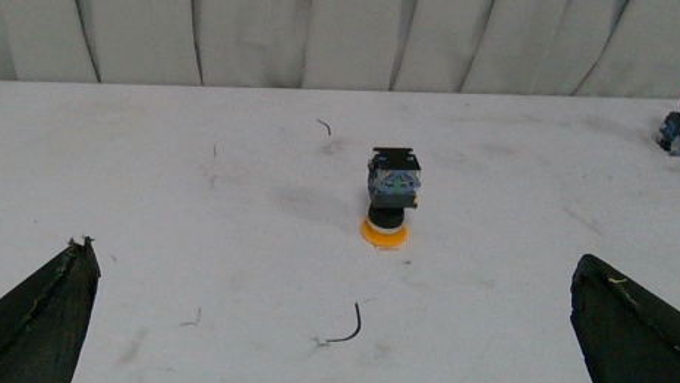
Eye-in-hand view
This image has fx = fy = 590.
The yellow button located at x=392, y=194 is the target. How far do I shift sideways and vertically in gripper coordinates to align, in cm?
Right by 8.3cm, down by 20.1cm
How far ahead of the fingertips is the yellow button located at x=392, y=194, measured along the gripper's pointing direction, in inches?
11.2in
